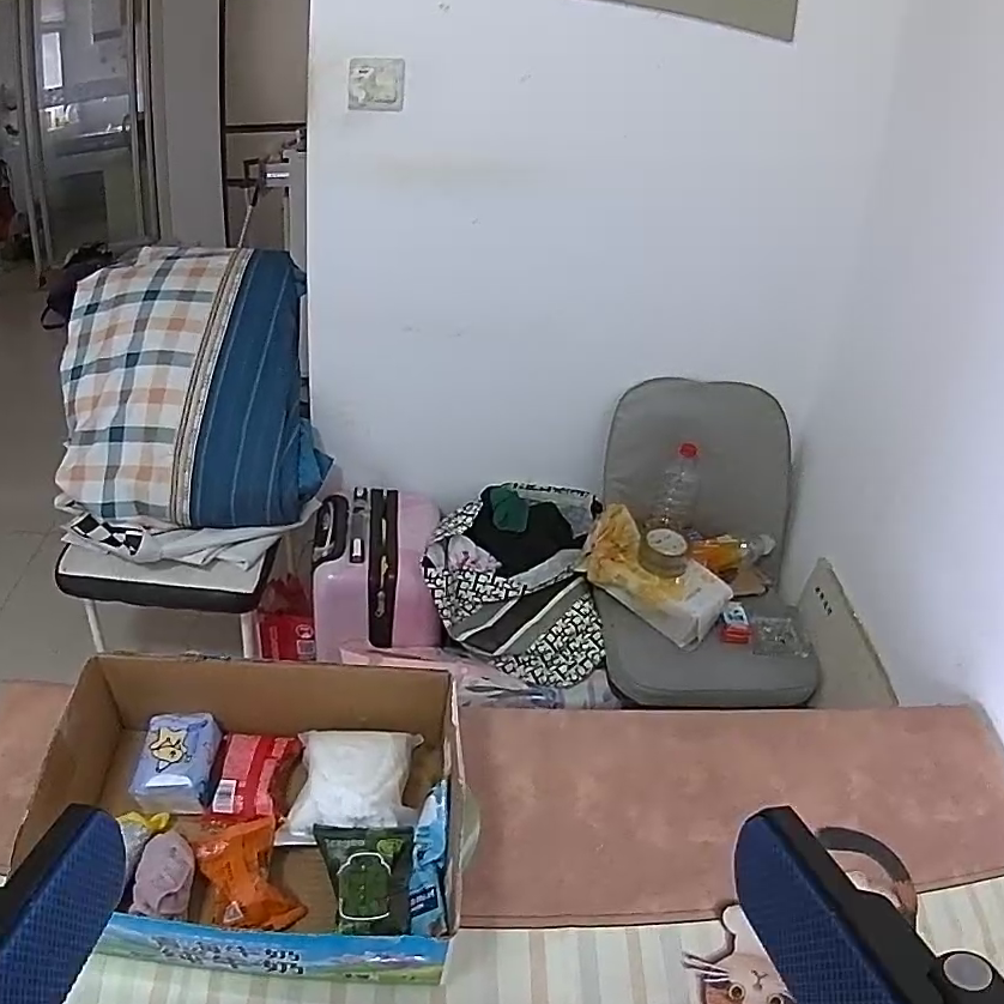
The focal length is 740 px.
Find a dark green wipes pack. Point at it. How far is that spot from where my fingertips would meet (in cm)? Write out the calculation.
Where the fingertips would meet: at (442, 800), depth ≈ 12.9 cm
Dark green wipes pack: at (369, 864), depth ≈ 60.3 cm
Forward = object depth - fingertip depth = 60.3 - 12.9 = 47.4 cm
Right of the fingertips ≈ -5.8 cm
Down from the fingertips ≈ 19.2 cm
Straight-line distance = √(forward² + right² + down²) = √(47.4² + (-5.8)² + 19.2²) = 51.5 cm
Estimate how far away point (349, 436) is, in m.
1.490
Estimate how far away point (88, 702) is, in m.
0.640
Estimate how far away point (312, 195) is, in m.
1.157
